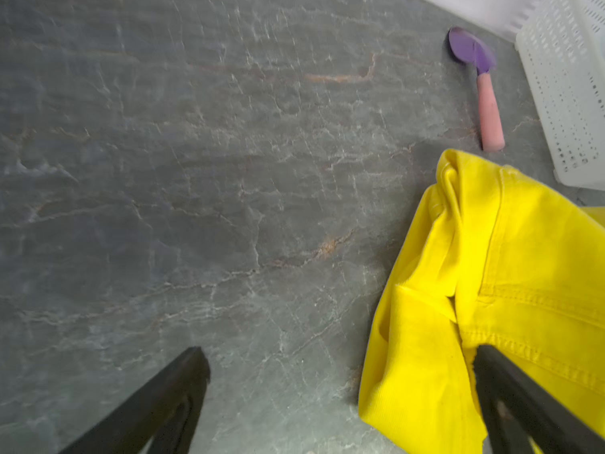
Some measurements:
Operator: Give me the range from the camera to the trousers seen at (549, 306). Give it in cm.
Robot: Roughly 21.1 cm
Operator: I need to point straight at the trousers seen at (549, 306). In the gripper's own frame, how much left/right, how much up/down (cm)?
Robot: Right by 16.8 cm; down by 7.0 cm
